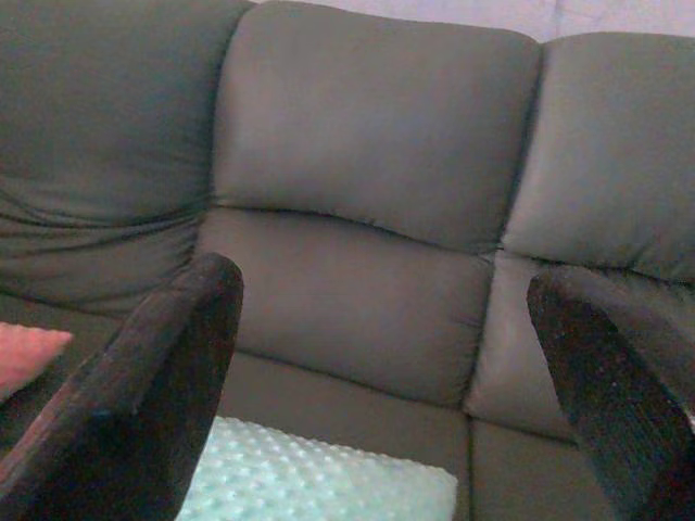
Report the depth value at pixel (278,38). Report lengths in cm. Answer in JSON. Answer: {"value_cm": 69.5}
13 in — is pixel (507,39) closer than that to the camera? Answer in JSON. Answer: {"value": false}
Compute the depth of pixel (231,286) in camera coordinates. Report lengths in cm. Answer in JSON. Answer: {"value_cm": 9.0}
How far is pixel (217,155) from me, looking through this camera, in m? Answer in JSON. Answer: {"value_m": 0.768}
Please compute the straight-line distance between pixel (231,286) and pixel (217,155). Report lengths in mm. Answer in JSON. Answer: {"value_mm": 731}
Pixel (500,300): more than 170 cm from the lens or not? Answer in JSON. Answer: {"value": false}
